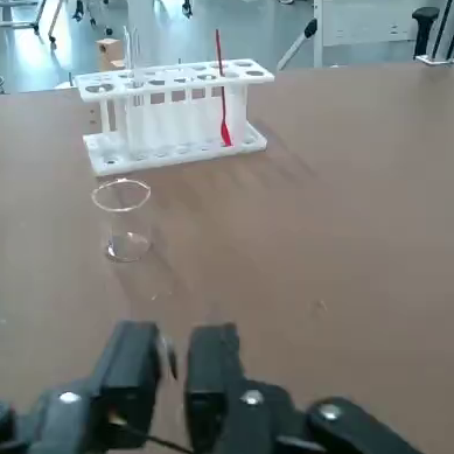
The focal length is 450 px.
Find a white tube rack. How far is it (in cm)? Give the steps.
Pixel: (161, 111)
Edge pixels: (172, 65), (186, 161)
Apparent size = √((186 − 172)² + (161 − 65)²) = 97 px
Physical size ≈ 11.3 cm
Depth = focal length × physical size / apparent size = 450 × 11.3 / 97 = 52.4 cm
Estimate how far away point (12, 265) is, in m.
0.390
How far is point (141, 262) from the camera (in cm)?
39.7
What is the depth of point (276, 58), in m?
3.424
